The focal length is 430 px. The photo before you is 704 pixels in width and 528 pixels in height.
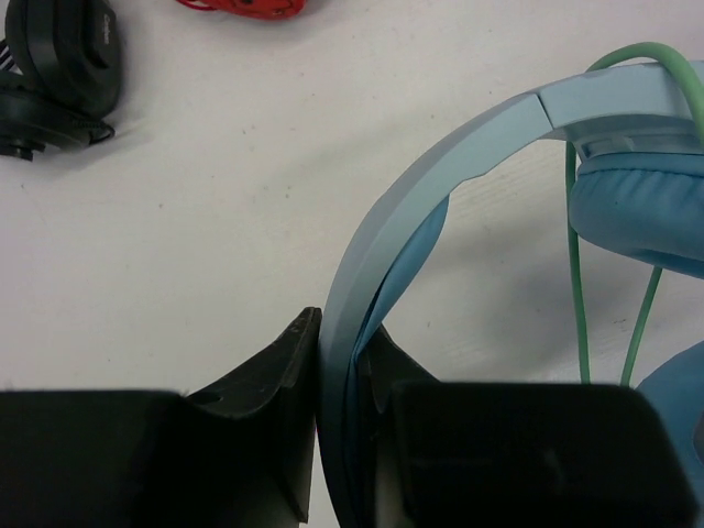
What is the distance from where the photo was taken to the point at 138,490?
0.033m

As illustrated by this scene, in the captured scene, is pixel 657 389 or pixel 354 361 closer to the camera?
pixel 354 361

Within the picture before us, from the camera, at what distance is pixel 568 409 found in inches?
1.26

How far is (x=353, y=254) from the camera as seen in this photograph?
4.10 inches

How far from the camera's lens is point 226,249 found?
1.060 feet

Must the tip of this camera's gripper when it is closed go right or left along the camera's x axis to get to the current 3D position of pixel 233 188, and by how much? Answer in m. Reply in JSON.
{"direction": "left", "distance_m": 0.085}

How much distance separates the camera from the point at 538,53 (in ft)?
0.946

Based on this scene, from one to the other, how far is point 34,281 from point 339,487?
1.163ft

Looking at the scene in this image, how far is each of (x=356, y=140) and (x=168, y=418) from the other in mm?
290

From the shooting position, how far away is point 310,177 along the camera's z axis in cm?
31.3

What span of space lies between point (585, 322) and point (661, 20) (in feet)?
0.668

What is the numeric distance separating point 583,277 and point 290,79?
0.816 ft

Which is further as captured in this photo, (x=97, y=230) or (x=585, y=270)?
(x=97, y=230)

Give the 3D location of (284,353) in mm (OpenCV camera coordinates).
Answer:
(-16, 19, 100)

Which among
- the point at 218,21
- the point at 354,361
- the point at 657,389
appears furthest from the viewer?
the point at 218,21

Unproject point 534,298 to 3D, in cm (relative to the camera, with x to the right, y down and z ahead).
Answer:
(12.3, 2.0, 29.3)

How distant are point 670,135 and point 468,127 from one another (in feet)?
0.157

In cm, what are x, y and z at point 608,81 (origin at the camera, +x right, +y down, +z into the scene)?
(5.7, -4.2, 9.5)

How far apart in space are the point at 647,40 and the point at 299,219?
261 mm

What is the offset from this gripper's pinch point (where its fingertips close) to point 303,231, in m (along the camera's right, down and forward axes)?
(-0.032, -0.044, 0.165)

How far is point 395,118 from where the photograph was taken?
0.303m

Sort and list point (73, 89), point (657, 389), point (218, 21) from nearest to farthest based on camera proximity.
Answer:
point (657, 389) < point (73, 89) < point (218, 21)

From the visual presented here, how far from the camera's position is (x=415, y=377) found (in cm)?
8.3

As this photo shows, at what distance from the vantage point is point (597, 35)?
0.283 meters

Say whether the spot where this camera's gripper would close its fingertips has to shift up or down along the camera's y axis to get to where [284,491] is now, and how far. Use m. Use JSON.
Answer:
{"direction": "down", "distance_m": 0.022}

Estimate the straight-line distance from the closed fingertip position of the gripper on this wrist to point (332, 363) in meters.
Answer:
0.047

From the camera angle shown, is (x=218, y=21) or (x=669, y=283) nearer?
(x=669, y=283)
